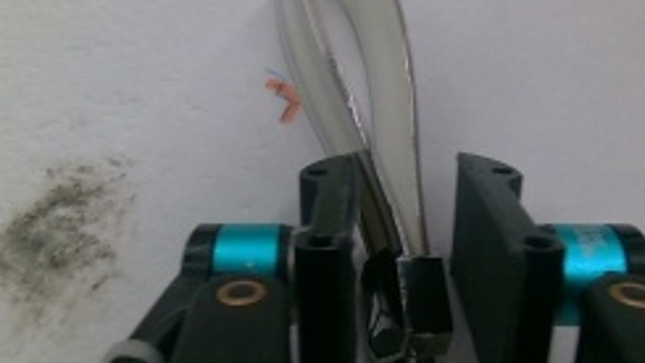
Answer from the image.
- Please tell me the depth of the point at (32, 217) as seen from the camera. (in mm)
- 119mm
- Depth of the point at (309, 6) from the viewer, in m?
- 0.12m
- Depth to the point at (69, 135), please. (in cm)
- 13cm
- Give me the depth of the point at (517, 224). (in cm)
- 8cm
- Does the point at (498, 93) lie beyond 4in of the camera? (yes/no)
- yes
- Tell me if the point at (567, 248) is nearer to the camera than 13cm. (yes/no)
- yes
